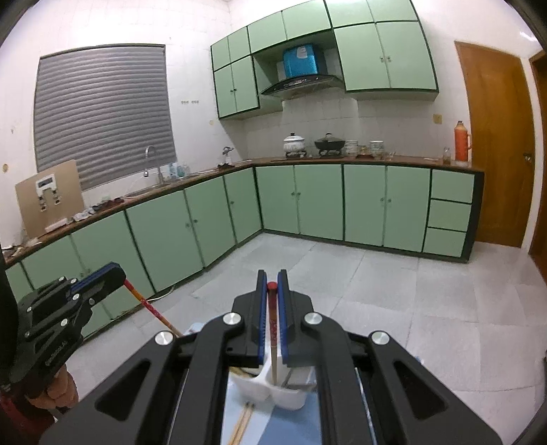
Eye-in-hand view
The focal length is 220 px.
Input: Which of pixel x=203, y=60 and pixel x=146, y=72 is the camera farther from?
Options: pixel x=203, y=60 | pixel x=146, y=72
Output: pixel x=203, y=60
Input: Who's farther from the camera here, pixel x=236, y=195 or pixel x=421, y=244?
Options: pixel x=236, y=195 | pixel x=421, y=244
Output: pixel x=236, y=195
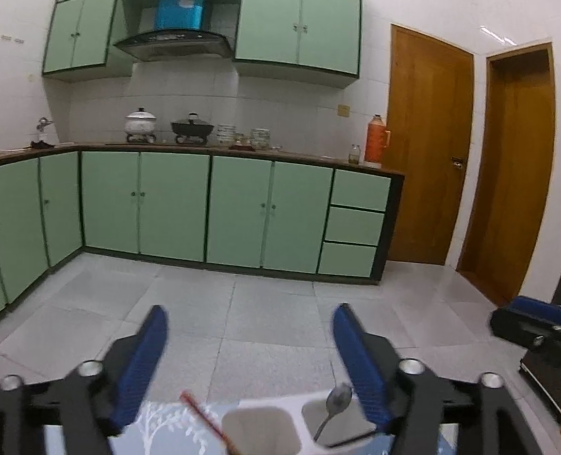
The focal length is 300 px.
Input: Which of pixel x=440, y=72 and pixel x=302, y=68 is the camera farther from?
Options: pixel x=440, y=72 | pixel x=302, y=68
Output: pixel x=440, y=72
Input: Who's farther from the camera here, pixel x=191, y=290 or pixel x=299, y=136?
Options: pixel x=299, y=136 | pixel x=191, y=290
Output: pixel x=299, y=136
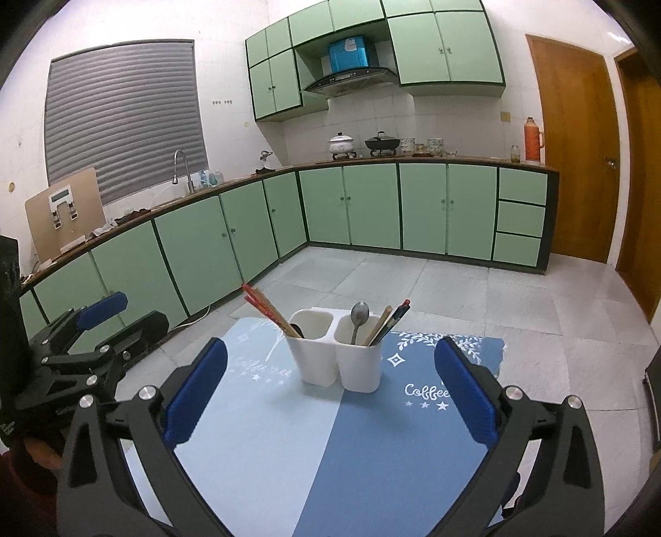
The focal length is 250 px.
Input: Who's farther from the camera here, pixel x=448, y=146 or pixel x=363, y=147?
Options: pixel x=363, y=147 | pixel x=448, y=146
Output: pixel x=363, y=147
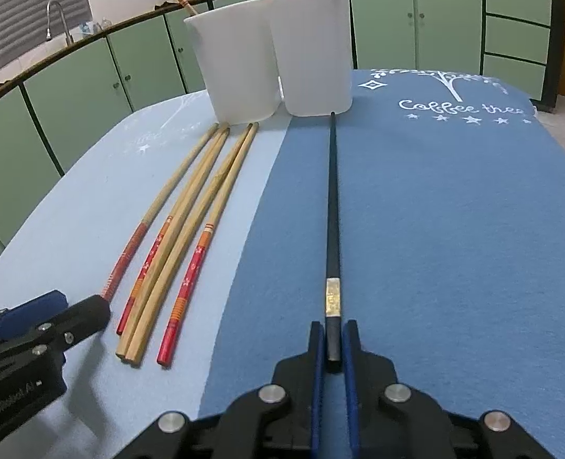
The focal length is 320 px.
Input: Who's farther from the camera here, pixel x=230, y=283 or pixel x=148, y=7?
Options: pixel x=230, y=283 | pixel x=148, y=7
Output: pixel x=148, y=7
